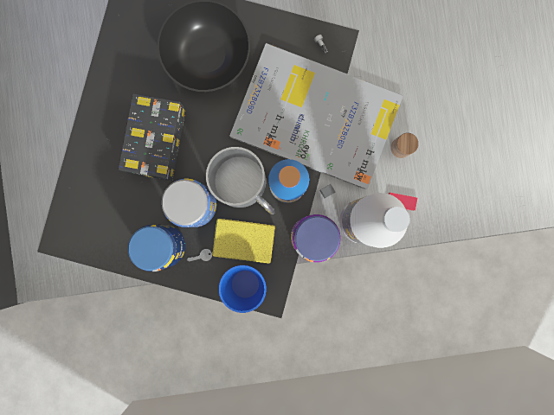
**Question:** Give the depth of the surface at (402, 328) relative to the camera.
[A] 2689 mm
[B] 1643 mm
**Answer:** [B] 1643 mm

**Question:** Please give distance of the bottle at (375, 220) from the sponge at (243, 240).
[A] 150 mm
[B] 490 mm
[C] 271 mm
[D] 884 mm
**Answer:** [C] 271 mm

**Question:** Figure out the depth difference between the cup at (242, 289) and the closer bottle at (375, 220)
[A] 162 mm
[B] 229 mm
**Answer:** [B] 229 mm

